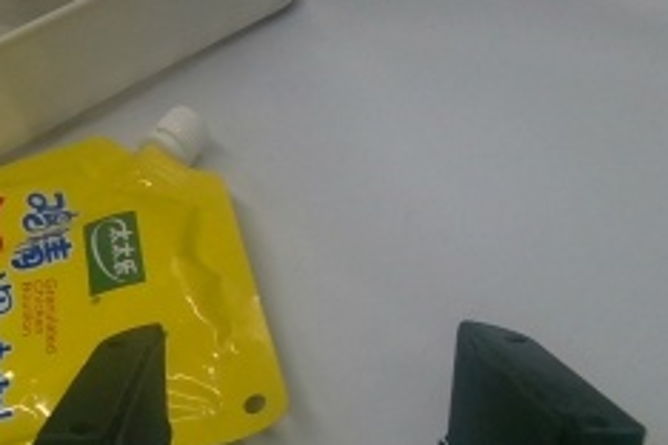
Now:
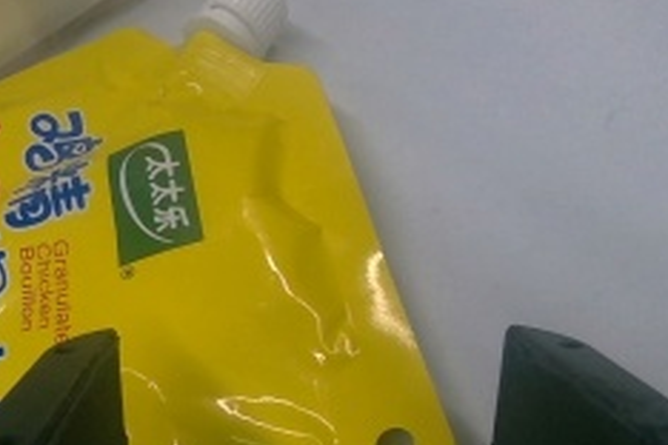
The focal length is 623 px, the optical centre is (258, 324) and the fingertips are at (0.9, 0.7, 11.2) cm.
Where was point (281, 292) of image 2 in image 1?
[193, 315]
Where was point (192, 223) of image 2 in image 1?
[139, 271]
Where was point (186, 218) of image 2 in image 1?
[135, 267]
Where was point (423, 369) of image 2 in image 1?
[276, 362]
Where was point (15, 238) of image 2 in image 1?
[18, 276]
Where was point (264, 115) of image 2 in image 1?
[188, 203]
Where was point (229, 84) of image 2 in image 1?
[167, 182]
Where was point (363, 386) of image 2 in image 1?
[240, 371]
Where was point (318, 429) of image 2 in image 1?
[210, 395]
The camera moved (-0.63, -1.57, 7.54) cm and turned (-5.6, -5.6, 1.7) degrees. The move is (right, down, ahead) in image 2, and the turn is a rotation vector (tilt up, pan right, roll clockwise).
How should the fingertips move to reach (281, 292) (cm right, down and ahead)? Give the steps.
In image 1: (193, 315)
Lens distortion: small
With the camera's turn undone = (193, 315) rotated by (5.6, 5.6, -1.7) degrees = (253, 255)
Parallax in y = 255 − 292 = -37 px
Pixels from centre = 255 − 324 = -69 px
Depth = (focal length × move down − pixels from centre × move ahead) ÷ parallax = (623 × (-1.57) − (-69) × 7.54) ÷ (-37) = (-978.11 − (-520.26)) ÷ (-37) = -457.85 ÷ (-37) = 12.4 cm
Right of the camera = (x − centre x) × depth ÷ focal length = (281 − 258) × 12.4 ÷ 623 = 0.5 cm
Down from the camera = (y − centre y) × depth ÷ focal length = (292 − 324) × 12.4 ÷ 623 = -0.6 cm
Offset = (right, down, depth) − fingertips = (0.5, -0.6, 12.4) − (0.9, 0.7, 11.2) = (-0.4, -1.3, 1.2) cm
If I closed now, would that point be between the fingertips? no
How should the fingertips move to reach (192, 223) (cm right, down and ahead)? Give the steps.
In image 1: (139, 271)
Lens distortion: small
With the camera's turn undone = (139, 271) rotated by (5.6, 5.6, -1.7) degrees = (198, 213)
Parallax in y = 213 − 223 = -10 px
Pixels from centre = 213 − 324 = -111 px
Depth = (focal length × move down − pixels from centre × move ahead) ÷ parallax = (623 × (-1.57) − (-111) × 7.54) ÷ (-10) = (-978.11 − (-836.94)) ÷ (-10) = -141.17 ÷ (-10) = 14.1 cm
Right of the camera = (x − centre x) × depth ÷ focal length = (192 − 258) × 14.1 ÷ 623 = -1.5 cm
Down from the camera = (y − centre y) × depth ÷ focal length = (223 − 324) × 14.1 ÷ 623 = -2.3 cm
Offset = (right, down, depth) − fingertips = (-1.5, -2.3, 14.1) − (0.9, 0.7, 11.2) = (-2.4, -3.0, 2.9) cm
If I closed now, would that point be between the fingertips? no
